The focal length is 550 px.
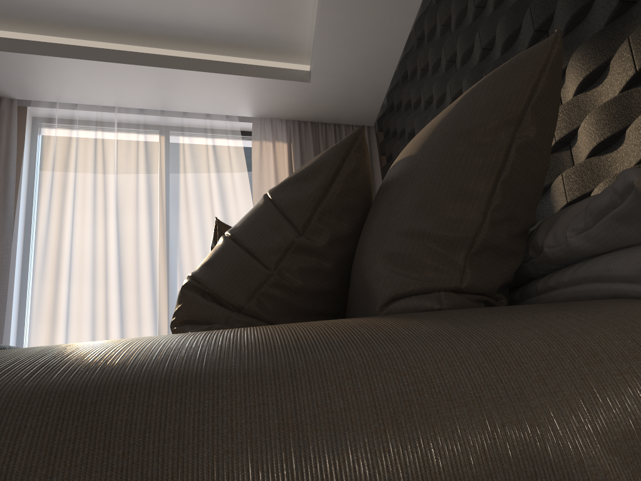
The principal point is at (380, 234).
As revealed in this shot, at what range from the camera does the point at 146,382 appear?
1.36 ft

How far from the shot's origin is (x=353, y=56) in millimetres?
3432

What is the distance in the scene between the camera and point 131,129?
3.75 metres

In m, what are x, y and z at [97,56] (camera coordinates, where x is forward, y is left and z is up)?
(3.24, 1.67, 1.05)

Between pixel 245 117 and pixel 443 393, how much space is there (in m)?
4.01

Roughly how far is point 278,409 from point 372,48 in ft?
10.6

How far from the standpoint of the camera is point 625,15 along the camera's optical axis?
1418 mm

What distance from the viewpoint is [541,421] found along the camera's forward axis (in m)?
0.41

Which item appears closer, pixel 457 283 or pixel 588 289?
pixel 588 289

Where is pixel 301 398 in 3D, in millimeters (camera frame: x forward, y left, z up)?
(414, 60, -123)

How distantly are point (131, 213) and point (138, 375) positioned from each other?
11.4 feet

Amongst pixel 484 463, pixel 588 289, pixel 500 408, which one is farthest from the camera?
pixel 588 289

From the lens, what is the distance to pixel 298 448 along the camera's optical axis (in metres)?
0.38

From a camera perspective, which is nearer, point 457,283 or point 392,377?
point 392,377

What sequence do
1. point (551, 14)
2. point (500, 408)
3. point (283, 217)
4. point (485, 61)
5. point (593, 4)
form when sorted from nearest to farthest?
point (500, 408)
point (283, 217)
point (593, 4)
point (551, 14)
point (485, 61)

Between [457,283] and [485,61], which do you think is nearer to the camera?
[457,283]

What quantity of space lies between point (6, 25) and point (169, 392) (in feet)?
11.8

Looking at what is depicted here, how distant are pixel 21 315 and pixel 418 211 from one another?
10.6 ft

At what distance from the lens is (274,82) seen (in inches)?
144

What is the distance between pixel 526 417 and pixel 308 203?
2.39ft

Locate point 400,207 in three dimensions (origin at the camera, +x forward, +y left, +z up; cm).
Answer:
(95, -3, 5)

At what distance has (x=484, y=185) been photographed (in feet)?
3.00

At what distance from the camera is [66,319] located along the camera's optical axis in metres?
3.36
